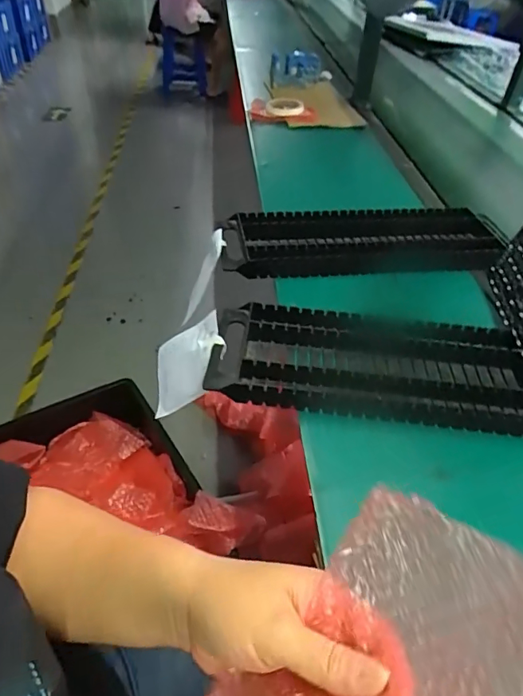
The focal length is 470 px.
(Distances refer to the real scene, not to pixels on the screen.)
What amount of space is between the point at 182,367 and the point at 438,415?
0.994ft

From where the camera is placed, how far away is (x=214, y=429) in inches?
53.68

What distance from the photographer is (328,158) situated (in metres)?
1.08

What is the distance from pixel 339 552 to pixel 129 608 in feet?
0.48

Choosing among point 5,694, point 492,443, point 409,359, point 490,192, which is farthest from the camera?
point 490,192

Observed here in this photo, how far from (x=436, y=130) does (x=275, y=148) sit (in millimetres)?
875

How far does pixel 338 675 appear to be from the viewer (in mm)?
230

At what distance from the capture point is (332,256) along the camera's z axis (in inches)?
26.35

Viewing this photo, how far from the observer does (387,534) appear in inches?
9.86

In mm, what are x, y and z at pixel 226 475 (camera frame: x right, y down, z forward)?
(-100, 368, 1339)

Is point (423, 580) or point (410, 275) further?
point (410, 275)

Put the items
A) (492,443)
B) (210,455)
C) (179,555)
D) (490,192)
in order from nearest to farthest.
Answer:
(179,555)
(492,443)
(210,455)
(490,192)

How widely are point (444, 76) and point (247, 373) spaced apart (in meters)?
1.62

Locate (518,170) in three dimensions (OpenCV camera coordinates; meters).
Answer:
(0.812, -0.560, 1.471)

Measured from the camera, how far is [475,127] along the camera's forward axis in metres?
1.62

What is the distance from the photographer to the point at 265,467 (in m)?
1.17

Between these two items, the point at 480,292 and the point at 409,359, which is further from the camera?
the point at 480,292

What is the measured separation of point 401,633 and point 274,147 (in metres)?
1.02

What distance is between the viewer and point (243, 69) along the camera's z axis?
1842mm

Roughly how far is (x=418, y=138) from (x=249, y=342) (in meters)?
1.46

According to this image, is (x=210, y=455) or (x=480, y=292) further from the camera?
(x=210, y=455)

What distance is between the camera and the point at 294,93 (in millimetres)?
1334

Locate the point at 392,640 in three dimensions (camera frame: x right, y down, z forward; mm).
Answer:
(67, 150, 239)
